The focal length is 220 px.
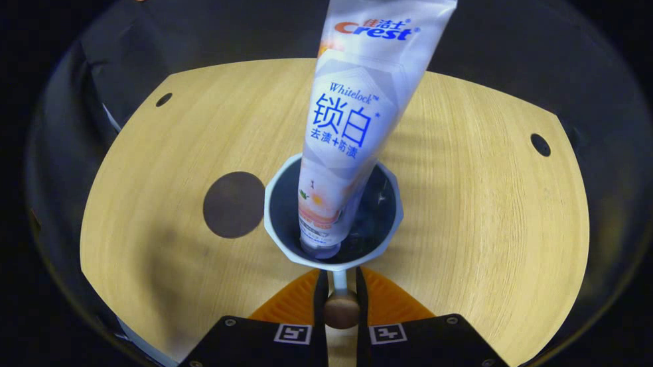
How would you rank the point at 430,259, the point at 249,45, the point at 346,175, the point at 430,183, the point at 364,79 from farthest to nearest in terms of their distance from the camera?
the point at 249,45 > the point at 430,183 > the point at 430,259 > the point at 346,175 > the point at 364,79

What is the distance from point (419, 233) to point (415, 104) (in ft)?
0.64

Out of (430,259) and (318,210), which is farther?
(430,259)

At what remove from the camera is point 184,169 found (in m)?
0.26

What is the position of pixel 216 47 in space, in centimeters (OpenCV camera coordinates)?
(-25.3, -34.2, 33.3)

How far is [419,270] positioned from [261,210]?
173 millimetres

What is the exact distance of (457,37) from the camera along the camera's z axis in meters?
0.20

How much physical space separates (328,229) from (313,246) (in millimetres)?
23

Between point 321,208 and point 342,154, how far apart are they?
1.29 inches

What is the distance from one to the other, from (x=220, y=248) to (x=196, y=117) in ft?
0.84

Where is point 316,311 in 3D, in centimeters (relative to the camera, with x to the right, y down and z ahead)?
(-0.5, 6.7, 8.2)

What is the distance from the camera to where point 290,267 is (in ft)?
0.61

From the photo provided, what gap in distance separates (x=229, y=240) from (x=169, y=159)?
0.638ft

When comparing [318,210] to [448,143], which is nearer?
[318,210]

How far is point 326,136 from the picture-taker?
73 mm

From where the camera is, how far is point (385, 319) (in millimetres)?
69

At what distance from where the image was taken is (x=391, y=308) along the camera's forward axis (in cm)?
7.8

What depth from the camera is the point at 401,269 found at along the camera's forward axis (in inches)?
6.89

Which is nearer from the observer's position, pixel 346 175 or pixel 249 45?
pixel 346 175

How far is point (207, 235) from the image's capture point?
8.23 inches

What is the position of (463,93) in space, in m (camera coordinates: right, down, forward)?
(0.219, -0.164, 0.261)

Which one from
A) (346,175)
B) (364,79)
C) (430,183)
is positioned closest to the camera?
(364,79)

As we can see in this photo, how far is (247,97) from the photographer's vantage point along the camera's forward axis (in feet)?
1.00
